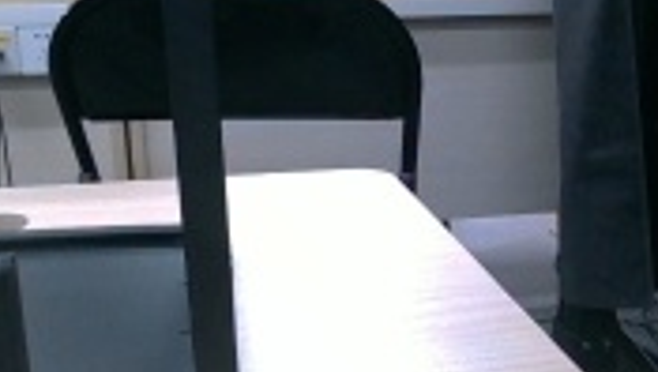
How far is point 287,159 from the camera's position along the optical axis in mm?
1580

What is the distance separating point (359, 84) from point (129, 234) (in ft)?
2.082

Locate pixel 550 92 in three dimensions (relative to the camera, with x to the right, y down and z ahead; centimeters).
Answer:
(43.0, -18.0, 160.2)

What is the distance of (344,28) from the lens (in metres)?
0.937

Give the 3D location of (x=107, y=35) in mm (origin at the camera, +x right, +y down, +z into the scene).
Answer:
(-248, -167, 936)

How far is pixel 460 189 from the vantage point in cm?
163.7

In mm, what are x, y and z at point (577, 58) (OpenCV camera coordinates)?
(384, -196, 1282)

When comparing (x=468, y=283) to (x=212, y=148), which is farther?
(x=468, y=283)

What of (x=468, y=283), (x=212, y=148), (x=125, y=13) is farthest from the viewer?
(x=125, y=13)

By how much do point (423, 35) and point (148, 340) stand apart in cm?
133.7

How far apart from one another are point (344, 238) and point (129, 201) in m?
0.148

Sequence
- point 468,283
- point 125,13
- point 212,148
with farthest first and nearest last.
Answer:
point 125,13
point 468,283
point 212,148

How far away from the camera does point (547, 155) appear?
163.3cm

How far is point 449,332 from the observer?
0.948 ft

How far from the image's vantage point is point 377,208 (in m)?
0.461

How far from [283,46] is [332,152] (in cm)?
63.3

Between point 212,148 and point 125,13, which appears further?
point 125,13

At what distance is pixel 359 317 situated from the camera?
1.007 ft

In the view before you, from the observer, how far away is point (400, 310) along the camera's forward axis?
312 millimetres

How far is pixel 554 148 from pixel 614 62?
38.7 cm

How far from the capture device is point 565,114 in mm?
1312

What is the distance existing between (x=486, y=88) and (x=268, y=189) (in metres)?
1.146
